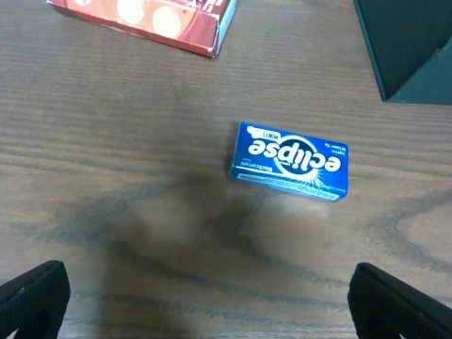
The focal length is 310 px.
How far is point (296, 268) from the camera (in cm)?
19.4
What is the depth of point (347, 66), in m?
0.27
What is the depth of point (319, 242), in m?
0.20
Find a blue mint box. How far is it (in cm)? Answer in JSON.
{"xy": [293, 163], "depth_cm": 19.8}
